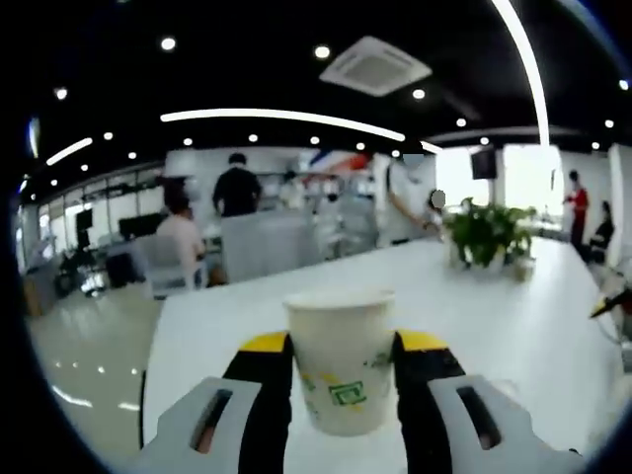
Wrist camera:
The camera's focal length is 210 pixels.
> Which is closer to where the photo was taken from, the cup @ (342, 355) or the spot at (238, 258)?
cup @ (342, 355)
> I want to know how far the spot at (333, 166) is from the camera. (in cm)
526
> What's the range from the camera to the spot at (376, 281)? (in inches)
29
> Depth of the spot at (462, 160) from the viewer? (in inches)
179
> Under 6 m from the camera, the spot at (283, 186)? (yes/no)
yes
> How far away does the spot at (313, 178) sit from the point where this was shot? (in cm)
501
